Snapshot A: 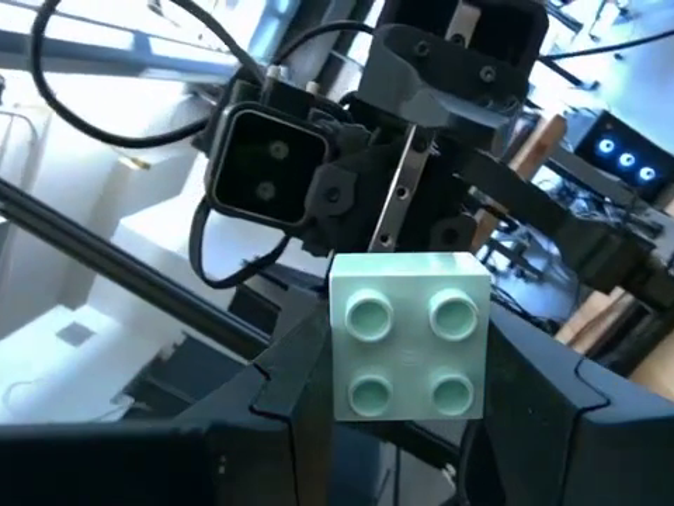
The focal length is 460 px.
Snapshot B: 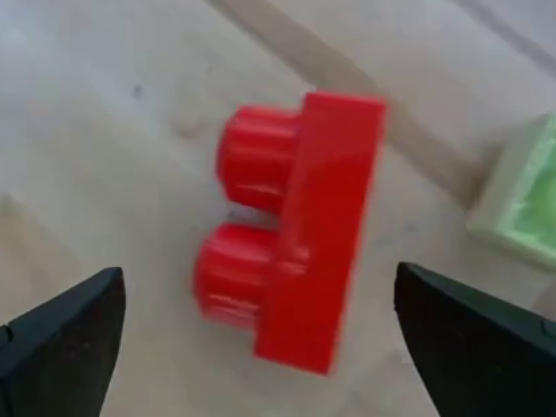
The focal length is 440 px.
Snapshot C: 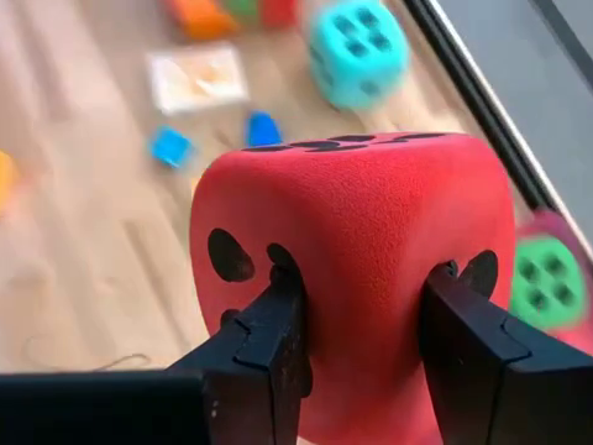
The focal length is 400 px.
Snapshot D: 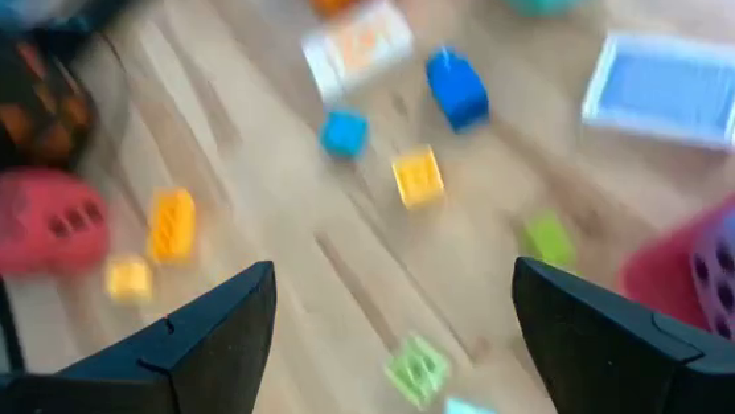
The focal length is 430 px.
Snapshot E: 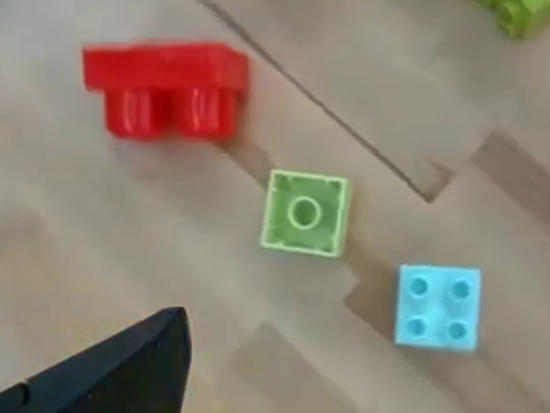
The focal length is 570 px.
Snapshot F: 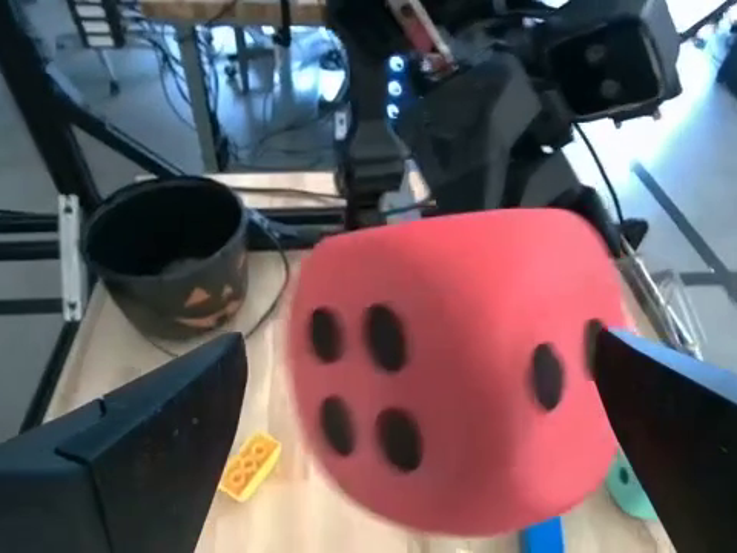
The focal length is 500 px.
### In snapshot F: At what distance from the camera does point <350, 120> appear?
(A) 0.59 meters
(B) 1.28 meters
A

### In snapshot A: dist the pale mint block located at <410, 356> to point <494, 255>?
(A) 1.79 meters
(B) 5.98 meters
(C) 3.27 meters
C

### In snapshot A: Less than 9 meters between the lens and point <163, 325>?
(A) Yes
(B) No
A

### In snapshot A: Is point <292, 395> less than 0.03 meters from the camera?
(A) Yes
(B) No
B

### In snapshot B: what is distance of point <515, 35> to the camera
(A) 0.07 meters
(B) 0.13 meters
B

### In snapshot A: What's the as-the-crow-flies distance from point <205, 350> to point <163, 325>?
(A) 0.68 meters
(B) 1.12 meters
A

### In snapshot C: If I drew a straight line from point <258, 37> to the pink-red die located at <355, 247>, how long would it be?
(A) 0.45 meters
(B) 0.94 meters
A

